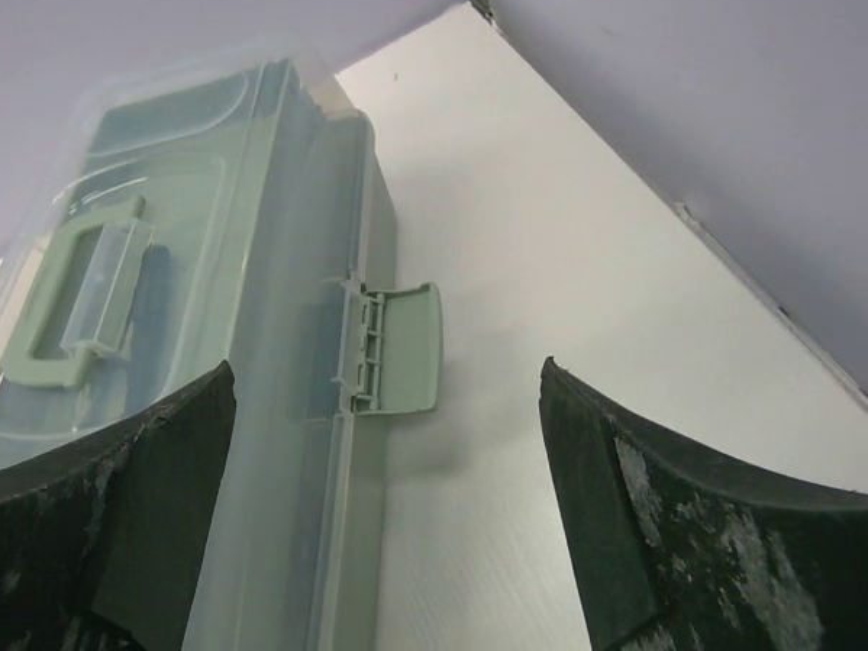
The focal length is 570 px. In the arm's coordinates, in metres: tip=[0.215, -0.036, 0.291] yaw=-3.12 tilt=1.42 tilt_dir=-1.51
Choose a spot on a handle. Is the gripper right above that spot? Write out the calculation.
Handle: pixel (78, 311)
Spot straight below the gripper: (525, 543)
Offset right in the image: about -0.203 m
Offset up in the image: about 0.099 m
Image right, in the arm's axes = (cos(yaw), sin(yaw)) = (cos(-3.12), sin(-3.12)) = (-1.000, -0.022)
Image up, in the arm's axes = (-sin(yaw), cos(yaw)) = (0.022, -1.000)
Move = offset right * image right + offset up * image up = -0.203 * (-1.000, -0.022) + 0.099 * (0.022, -1.000) = (0.205, -0.095) m
New position = tip + move = (0.215, -0.036) + (0.205, -0.095) = (0.420, -0.131) m
Length of the move = sqrt(0.205^2 + (-0.095)^2) = 0.226 m
Lined up (within 0.02 m)? 0.226 >= 0.02, so no
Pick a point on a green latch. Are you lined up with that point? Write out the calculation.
Green latch: pixel (397, 348)
Spot straight below the gripper: (525, 543)
Offset right in the image: about -0.057 m
Offset up in the image: about 0.107 m
Image right, in the arm's axes = (cos(yaw), sin(yaw)) = (cos(-3.12), sin(-3.12)) = (-1.000, -0.022)
Image up, in the arm's axes = (-sin(yaw), cos(yaw)) = (0.022, -1.000)
Move = offset right * image right + offset up * image up = -0.057 * (-1.000, -0.022) + 0.107 * (0.022, -1.000) = (0.059, -0.106) m
New position = tip + move = (0.215, -0.036) + (0.059, -0.106) = (0.274, -0.142) m
Length of the move = sqrt(0.059^2 + (-0.106)^2) = 0.121 m
Lined up (within 0.02 m)? 0.121 >= 0.02, so no
